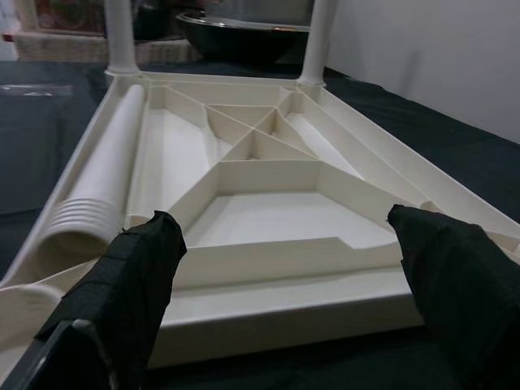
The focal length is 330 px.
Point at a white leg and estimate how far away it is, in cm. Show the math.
Location: (317, 50)
Endpoints: (308, 40), (328, 43)
Size in the image = sqrt((328 - 308)^2 + (43 - 40)^2) = 20 px
Physical size: about 3.5 cm
Depth = focal length * physical size / size in the image = 330 * 3.5 / 20 = 57.8 cm
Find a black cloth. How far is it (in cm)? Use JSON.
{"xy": [463, 279], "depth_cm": 7.1}
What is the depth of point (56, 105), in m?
0.450
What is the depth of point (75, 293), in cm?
6.2
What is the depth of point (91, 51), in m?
0.906
